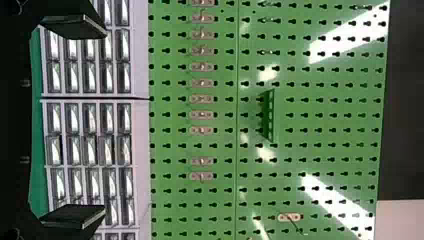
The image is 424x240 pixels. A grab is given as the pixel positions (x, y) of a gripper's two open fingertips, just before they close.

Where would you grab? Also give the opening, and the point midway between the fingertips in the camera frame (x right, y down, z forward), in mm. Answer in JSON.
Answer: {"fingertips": [[261, 119], [282, 110]], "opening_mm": 73, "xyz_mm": [182, -22, 666]}

